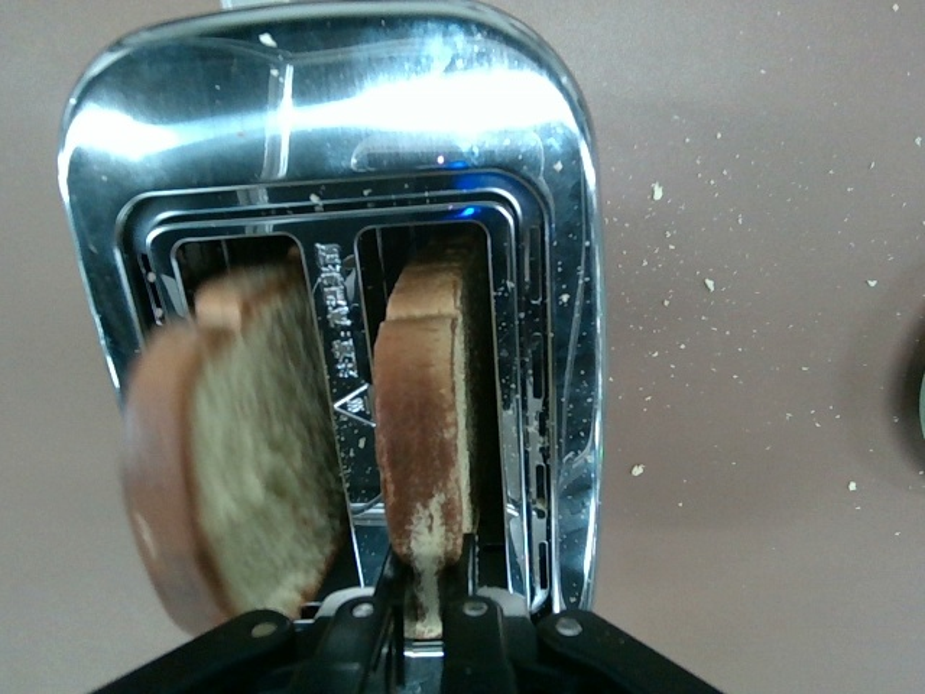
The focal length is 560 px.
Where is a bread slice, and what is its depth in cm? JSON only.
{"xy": [435, 354], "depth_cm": 12.5}
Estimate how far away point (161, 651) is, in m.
0.460
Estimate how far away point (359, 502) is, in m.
0.184
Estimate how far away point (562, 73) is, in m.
0.141
